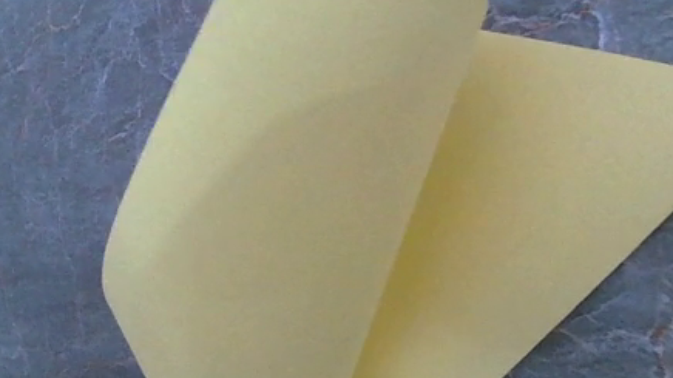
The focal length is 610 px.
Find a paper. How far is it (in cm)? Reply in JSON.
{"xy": [380, 192], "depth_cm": 9.2}
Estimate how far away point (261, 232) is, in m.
0.097
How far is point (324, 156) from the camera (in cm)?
9.1
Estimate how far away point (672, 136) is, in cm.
9.9
